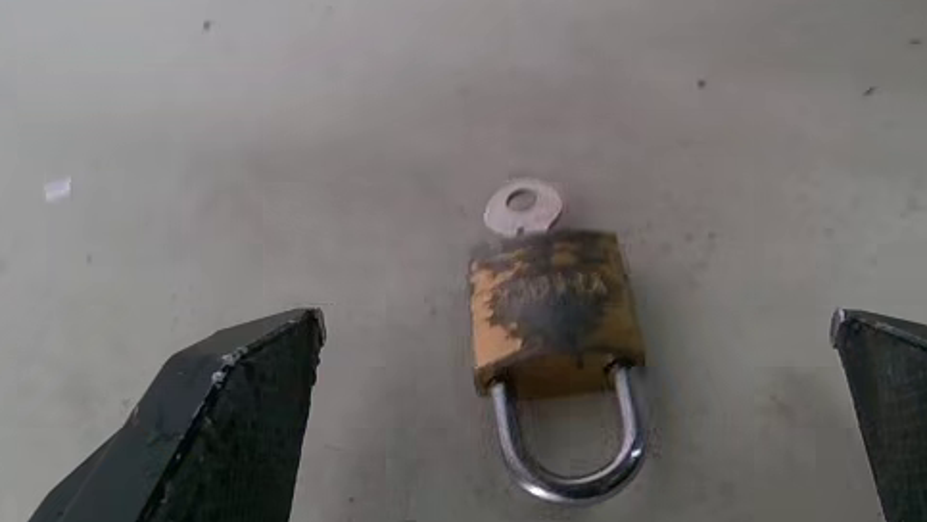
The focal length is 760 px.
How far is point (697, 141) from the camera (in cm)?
14.3
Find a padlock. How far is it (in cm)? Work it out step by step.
Pixel: (553, 313)
Endpoints: (551, 233), (567, 501)
Size in pixels = sqrt((567 - 551)^2 + (501 - 233)^2) = 268 px
True size ≈ 4.0 cm
Distance from the camera = focal length * true size / size in pixels = 760 * 4.0 / 268 = 11.3 cm
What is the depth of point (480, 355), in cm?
10.5
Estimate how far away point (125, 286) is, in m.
0.128
